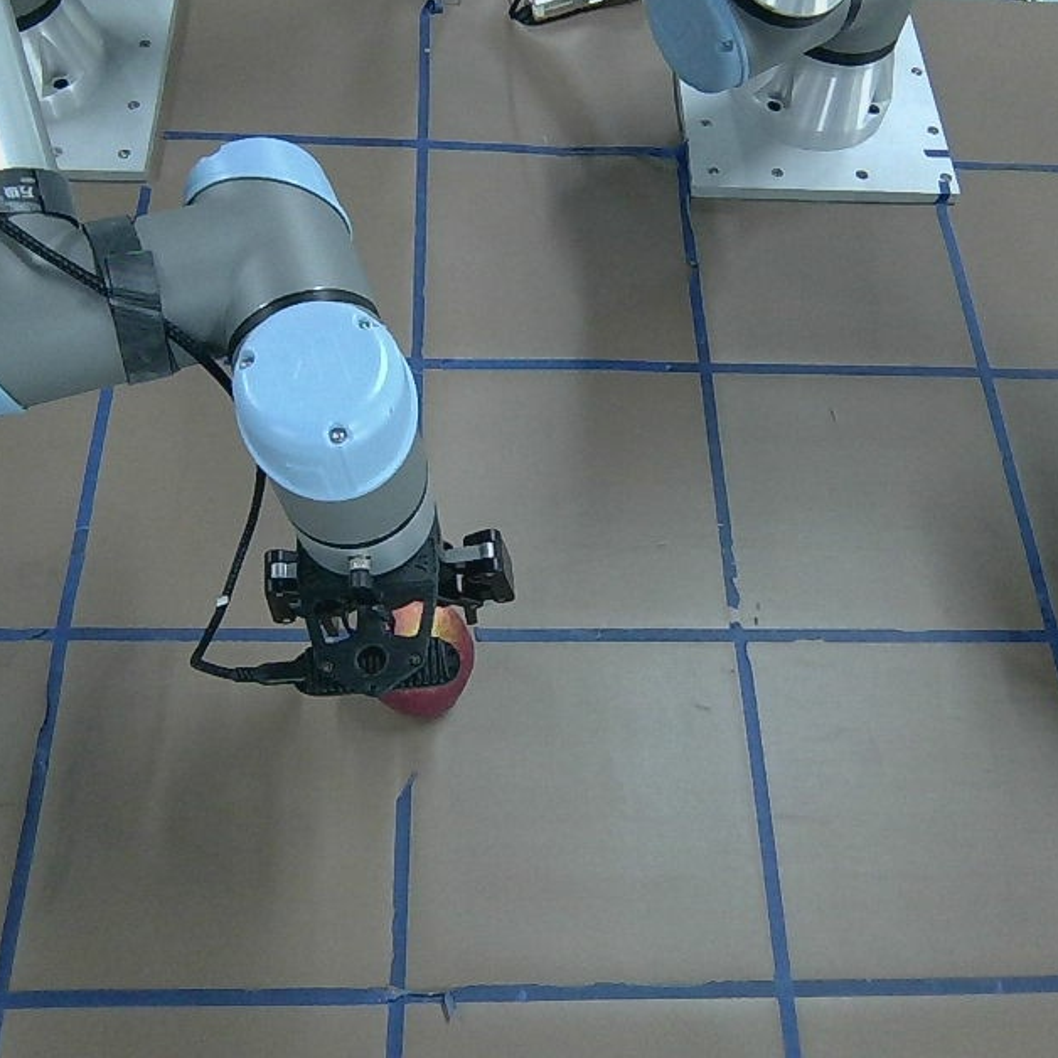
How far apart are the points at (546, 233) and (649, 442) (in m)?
0.225
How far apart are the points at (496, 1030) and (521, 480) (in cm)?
38.9
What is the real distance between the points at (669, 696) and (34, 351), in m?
0.501
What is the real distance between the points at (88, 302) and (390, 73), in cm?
68.3
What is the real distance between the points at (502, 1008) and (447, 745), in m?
0.170
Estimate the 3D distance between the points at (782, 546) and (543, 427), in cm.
21.0
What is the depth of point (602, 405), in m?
0.956
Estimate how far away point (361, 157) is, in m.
1.084
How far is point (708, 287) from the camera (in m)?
1.027
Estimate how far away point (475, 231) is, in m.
1.042
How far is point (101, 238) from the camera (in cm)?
54.6
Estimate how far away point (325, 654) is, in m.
0.607
